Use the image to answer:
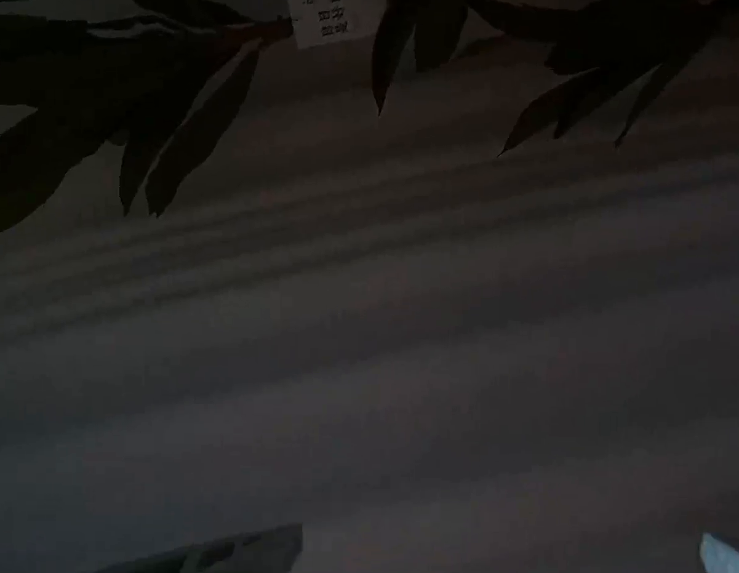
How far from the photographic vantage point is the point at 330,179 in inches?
40.33

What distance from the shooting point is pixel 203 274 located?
96.5cm

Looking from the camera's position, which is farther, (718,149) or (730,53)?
(730,53)

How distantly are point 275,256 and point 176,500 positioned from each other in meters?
0.380

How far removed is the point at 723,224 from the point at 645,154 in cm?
17.8

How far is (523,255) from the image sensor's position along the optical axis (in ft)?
2.856

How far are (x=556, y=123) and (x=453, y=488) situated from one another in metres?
0.549

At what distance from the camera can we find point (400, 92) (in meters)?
1.109

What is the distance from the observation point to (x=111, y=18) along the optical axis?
84.8 centimetres

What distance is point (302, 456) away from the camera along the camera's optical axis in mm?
766

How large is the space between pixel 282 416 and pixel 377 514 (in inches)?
7.38

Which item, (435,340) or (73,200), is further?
(73,200)

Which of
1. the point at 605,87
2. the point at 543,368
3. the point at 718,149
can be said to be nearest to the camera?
the point at 543,368

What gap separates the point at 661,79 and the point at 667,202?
18.2cm

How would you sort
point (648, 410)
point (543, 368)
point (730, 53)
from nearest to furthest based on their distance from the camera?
point (648, 410), point (543, 368), point (730, 53)

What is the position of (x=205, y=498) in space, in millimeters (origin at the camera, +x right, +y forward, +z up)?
(-213, 764, -263)

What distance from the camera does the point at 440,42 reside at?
752 mm

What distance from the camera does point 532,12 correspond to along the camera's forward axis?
800 mm

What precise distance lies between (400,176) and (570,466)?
1.778 ft

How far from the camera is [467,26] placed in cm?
84.1

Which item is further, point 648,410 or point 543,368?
point 543,368

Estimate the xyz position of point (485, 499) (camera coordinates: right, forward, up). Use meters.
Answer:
(0.131, 0.686, -0.253)

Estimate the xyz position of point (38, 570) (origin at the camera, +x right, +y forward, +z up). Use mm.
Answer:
(-442, 760, -356)
